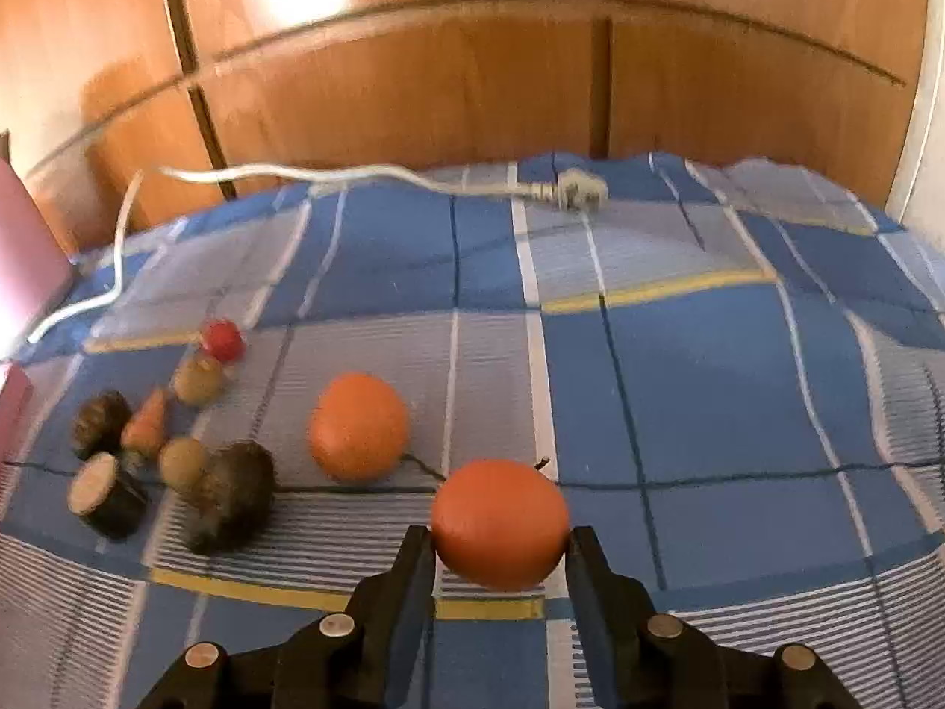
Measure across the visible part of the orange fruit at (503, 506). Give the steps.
Real span ≈ 3.6 cm
Edges: (484, 586), (515, 461)
Apparent span = √((515 - 484)² + (586 - 461)²) = 129 px
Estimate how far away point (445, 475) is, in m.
0.175
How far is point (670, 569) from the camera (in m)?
0.144
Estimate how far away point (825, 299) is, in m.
0.191
